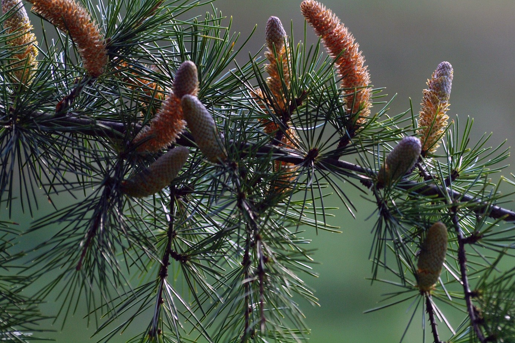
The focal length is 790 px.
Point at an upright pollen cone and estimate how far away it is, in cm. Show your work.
Location: (344, 59)
Opposite edges: (314, 0), (365, 120)
Span in the image = sqrt((365 - 314)**2 + (120 - 0)**2) = 130 px
Actual span ~ 5.8 cm
Depth = focal length * actual span / span in the image = 790 * 5.8 / 130 = 35.2 cm
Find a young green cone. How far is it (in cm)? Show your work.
Location: (431, 257)
Opposite edges: (423, 292), (440, 222)
Span in the image = sqrt((440 - 423)**2 + (292 - 222)**2) = 72 px
Actual span ~ 2.8 cm
Depth = focal length * actual span / span in the image = 790 * 2.8 / 72 = 30.7 cm
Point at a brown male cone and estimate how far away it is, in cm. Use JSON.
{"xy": [69, 22], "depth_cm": 34.0}
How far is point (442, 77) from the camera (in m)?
0.37
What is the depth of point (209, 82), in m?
0.38
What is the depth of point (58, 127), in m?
0.34
